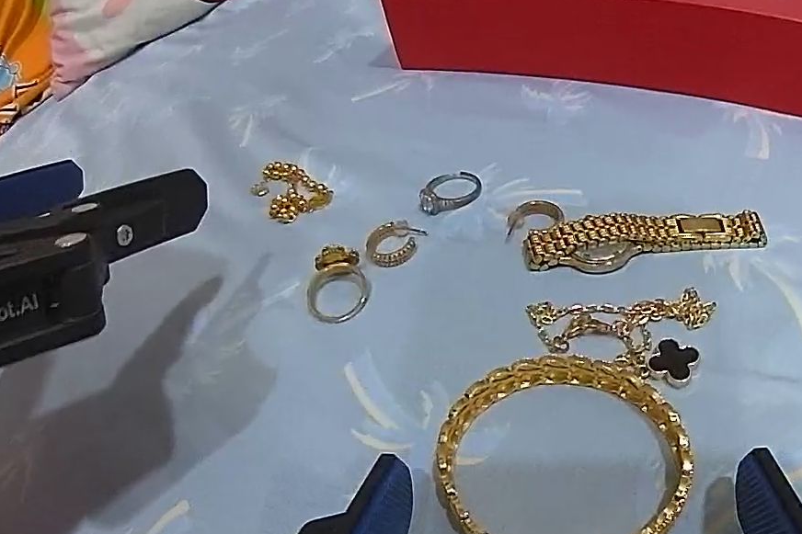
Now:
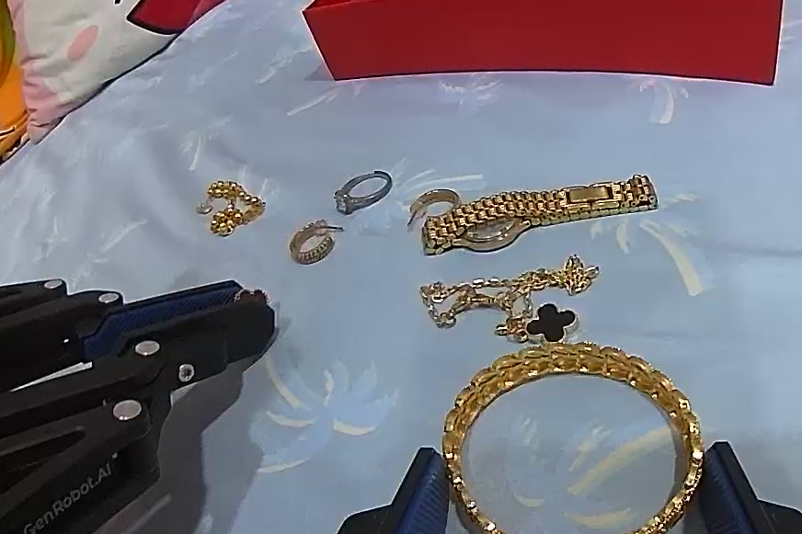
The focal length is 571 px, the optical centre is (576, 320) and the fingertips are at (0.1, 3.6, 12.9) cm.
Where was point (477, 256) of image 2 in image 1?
[586, 278]
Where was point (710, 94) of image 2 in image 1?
[800, 133]
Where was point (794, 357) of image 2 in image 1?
out of view
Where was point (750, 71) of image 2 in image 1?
out of view
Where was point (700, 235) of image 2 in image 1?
out of view
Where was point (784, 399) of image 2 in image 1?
out of view
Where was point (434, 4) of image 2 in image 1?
[510, 3]
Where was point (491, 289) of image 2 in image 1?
[606, 316]
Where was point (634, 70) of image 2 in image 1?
[723, 99]
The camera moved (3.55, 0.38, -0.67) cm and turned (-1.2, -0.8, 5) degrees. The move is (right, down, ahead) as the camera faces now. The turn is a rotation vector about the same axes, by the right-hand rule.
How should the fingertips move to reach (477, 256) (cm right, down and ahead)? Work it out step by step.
In image 1: (586, 278)
Lens distortion: small
With the camera's turn undone = (586, 278) rotated by (1.2, 0.8, -5) degrees = (590, 265)
Shift in x = 590 - 477 = 113 px
Pixels from centre = 590 - 576 = 14 px
Depth = (focal length * move right - pixels from centre * move ahead) / shift = (571 * 3.55 - 14 * (-0.67)) / 113 = (2027.05 - (-9.38)) / 113 = 2036.43 / 113 = 18.0 cm
Right of the camera = (x - centre x) * depth / focal length = (477 - 576) * 18.0 / 571 = -3.1 cm
Down from the camera = (y - centre y) * depth / focal length = (256 - 320) * 18.0 / 571 = -2.0 cm
From the fingertips = (right, down, depth) - fingertips = (-3.1, -2.0, 18.0) - (0.1, 3.6, 12.9) = (-3.2, -5.6, 5.1) cm
Between the fingers? no
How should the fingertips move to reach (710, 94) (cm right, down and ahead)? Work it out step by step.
In image 1: (800, 133)
Lens distortion: too large to triangulate
Depth ≈ 23.1 cm
Right of the camera ≈ 5.9 cm
Down from the camera ≈ -9.9 cm
From the fingertips = (right, down, depth) - fingertips = (5.9, -9.9, 23.1) - (0.1, 3.6, 12.9) = (5.8, -13.5, 10.2) cm
Between the fingers? no
